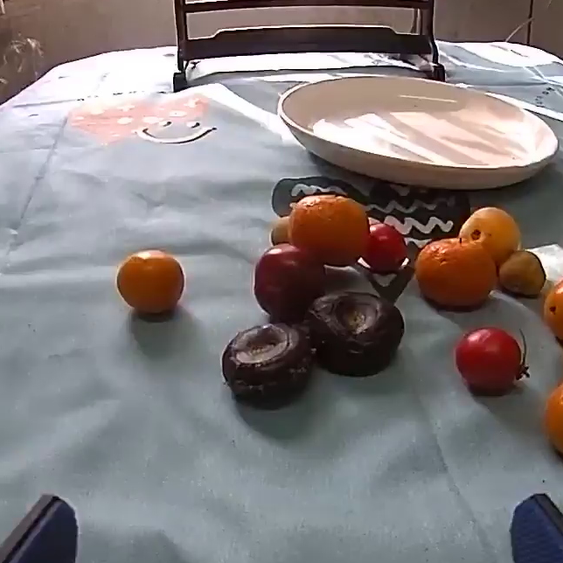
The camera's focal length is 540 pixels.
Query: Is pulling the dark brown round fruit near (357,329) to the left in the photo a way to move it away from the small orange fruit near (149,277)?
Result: No.
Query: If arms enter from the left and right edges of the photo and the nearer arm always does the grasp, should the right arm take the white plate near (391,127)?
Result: Yes.
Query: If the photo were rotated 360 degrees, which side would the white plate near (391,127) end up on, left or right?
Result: Right.
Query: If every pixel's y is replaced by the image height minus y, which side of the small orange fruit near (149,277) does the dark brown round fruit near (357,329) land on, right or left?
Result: Right.
